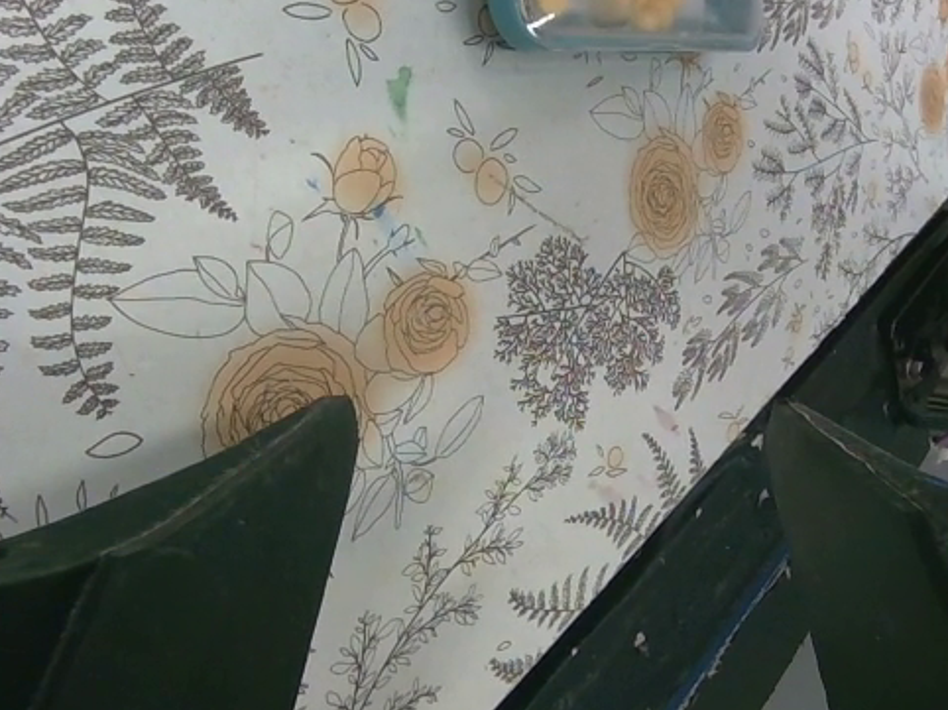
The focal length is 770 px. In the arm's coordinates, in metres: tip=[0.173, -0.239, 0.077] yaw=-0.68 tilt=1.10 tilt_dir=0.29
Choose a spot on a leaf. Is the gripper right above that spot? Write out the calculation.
Leaf: pixel (176, 303)
Spot straight below the gripper: (383, 389)
Offset right in the picture ≈ -0.048 m
Offset up in the picture ≈ 0.021 m
Picture right, in the arm's axes = (cos(yaw), sin(yaw)) = (cos(-0.68), sin(-0.68)) = (0.778, -0.629)
Picture up, in the arm's axes = (-sin(yaw), cos(yaw)) = (0.629, 0.778)
Move = offset right × picture right + offset up × picture up = -0.048 × (0.778, -0.629) + 0.021 × (0.629, 0.778) = (-0.024, 0.047) m
Target = tip + move = (0.173, -0.239) + (-0.024, 0.047) = (0.149, -0.192) m
Distance to move = √((-0.024)² + 0.047²) = 0.053 m
Lined up (within 0.02 m)? 0.053 ≥ 0.02, so no
